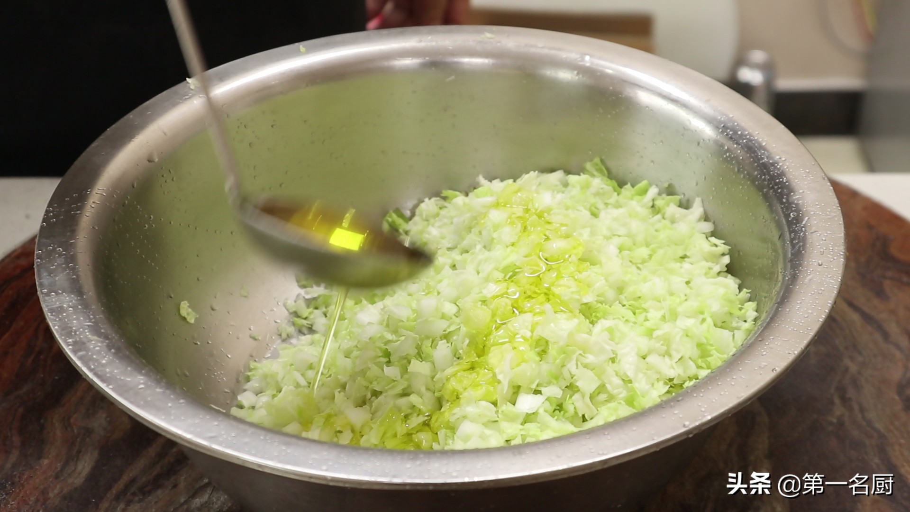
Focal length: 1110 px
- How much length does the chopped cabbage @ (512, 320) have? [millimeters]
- About 214 millimetres.
